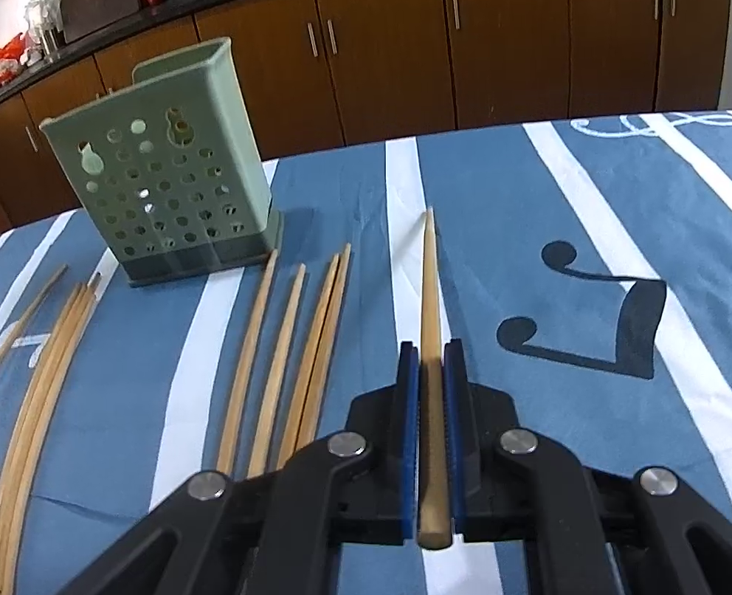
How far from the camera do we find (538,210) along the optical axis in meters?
0.30

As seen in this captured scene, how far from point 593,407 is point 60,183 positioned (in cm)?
187.7

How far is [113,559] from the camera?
56 mm

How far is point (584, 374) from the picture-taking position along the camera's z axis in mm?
200

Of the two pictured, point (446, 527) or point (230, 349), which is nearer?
point (446, 527)

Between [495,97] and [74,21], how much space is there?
183.0cm

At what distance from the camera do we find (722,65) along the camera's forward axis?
121.8 centimetres

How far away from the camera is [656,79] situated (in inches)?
50.84

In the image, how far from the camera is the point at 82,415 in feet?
0.79

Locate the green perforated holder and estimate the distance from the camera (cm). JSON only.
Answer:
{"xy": [166, 177], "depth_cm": 26.1}

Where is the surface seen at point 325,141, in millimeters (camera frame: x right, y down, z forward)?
(-142, -513, 1445)

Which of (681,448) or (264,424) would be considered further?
(264,424)

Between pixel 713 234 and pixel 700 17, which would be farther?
pixel 700 17

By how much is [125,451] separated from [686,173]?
45.0cm

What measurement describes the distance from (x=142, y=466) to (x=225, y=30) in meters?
1.33

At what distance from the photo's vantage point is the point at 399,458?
0.267 ft

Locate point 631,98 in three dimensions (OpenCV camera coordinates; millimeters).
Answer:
(973, -727, 1353)

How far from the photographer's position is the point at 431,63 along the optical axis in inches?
50.22
